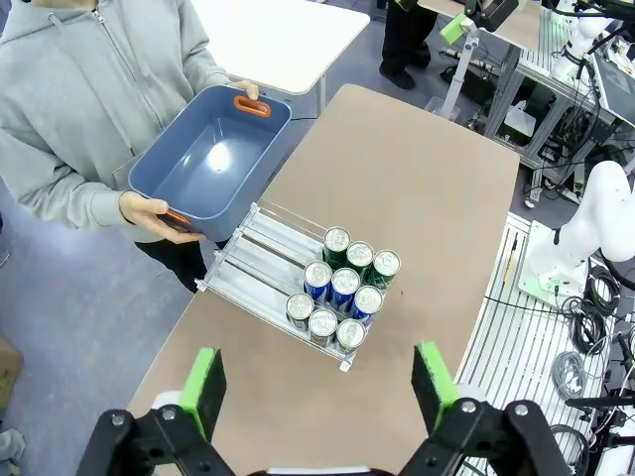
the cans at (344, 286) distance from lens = 25.0 inches
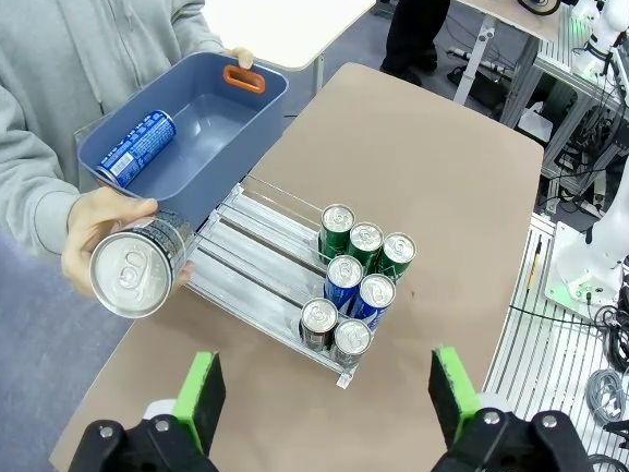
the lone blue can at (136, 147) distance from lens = 20.0 inches
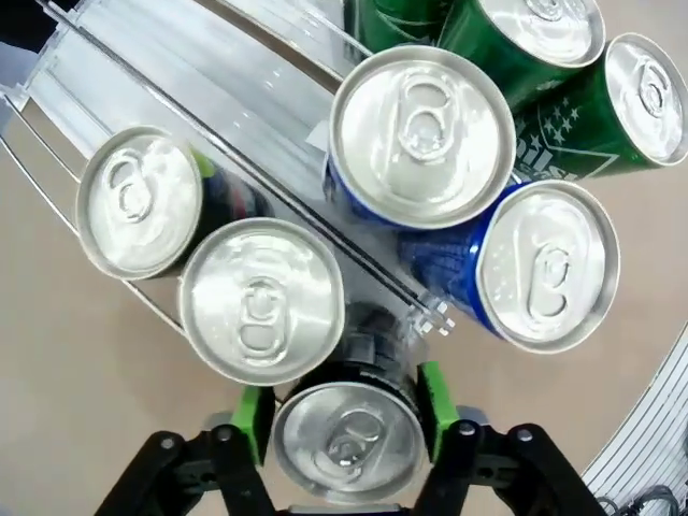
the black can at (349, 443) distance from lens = 4.2 inches
